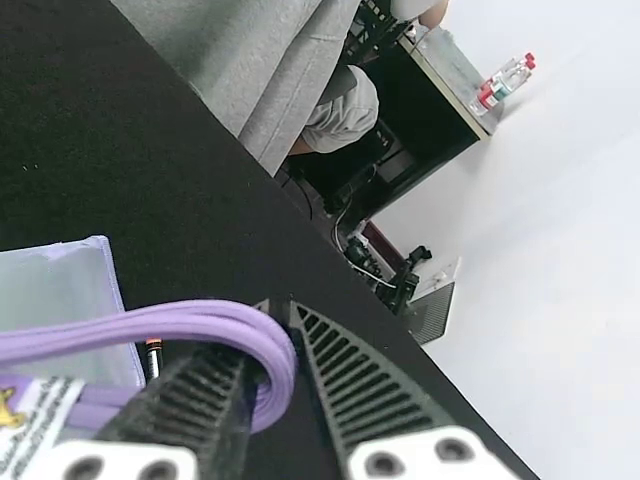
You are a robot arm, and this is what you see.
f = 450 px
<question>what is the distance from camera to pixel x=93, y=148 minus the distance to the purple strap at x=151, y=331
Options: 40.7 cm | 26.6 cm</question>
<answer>26.6 cm</answer>
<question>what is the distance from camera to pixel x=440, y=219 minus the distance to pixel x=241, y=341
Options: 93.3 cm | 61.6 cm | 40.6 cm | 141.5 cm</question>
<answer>141.5 cm</answer>
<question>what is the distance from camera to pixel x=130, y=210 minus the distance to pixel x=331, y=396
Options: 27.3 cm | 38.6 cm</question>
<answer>27.3 cm</answer>
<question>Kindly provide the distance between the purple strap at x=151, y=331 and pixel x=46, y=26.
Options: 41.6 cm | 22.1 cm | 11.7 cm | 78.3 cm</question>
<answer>41.6 cm</answer>
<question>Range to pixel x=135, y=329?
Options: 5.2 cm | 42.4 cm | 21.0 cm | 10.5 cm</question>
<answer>10.5 cm</answer>
